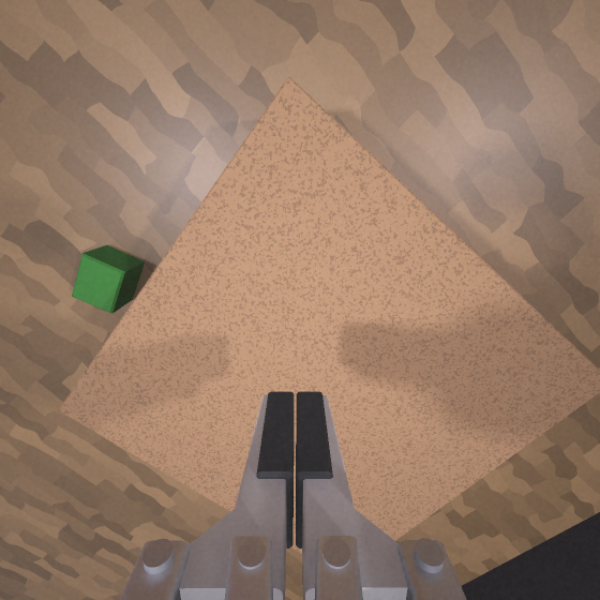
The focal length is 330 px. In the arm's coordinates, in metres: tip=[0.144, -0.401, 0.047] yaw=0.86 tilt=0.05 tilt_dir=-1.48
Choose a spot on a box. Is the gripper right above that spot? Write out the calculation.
Box: at (332, 320)
Going straight down, the gripper lands at: (300, 329)
Gap right in the picture ≈ 0.016 m
Gap up in the picture ≈ 0.006 m
Picture right, in the arm's axes = (cos(yaw), sin(yaw)) = (cos(0.86), sin(0.86)) = (0.652, 0.758)
Picture up, in the arm's axes = (-sin(yaw), cos(yaw)) = (-0.758, 0.652)
Move = gap right × picture right + gap up × picture up = 0.016 × (0.652, 0.758) + 0.006 × (-0.758, 0.652) = (0.006, 0.016) m
Goal = tip + move = (0.144, -0.401) + (0.006, 0.016) = (0.150, -0.385) m
Length of the move = √(0.006² + 0.016²) = 0.017 m
Lined up (within 0.02 m)? 0.017 < 0.02, so yes
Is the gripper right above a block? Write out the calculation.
Block: at (107, 278)
Going straight down, the gripper lands at: (300, 329)
Gap right in the picture ≈ -0.126 m
Gap up in the picture ≈ 0.010 m
Picture right, in the arm's axes = (cos(yaw), sin(yaw)) = (cos(0.86), sin(0.86)) = (0.652, 0.758)
Picture up, in the arm's axes = (-sin(yaw), cos(yaw)) = (-0.758, 0.652)
Move = gap right × picture right + gap up × picture up = -0.126 × (0.652, 0.758) + 0.010 × (-0.758, 0.652) = (-0.090, -0.089) m
Goal = tip + move = (0.144, -0.401) + (-0.090, -0.089) = (0.054, -0.490) m
Length of the move = √((-0.090)² + (-0.089)²) = 0.127 m
Lined up (within 0.02 m)? 0.127 ≥ 0.02, so no
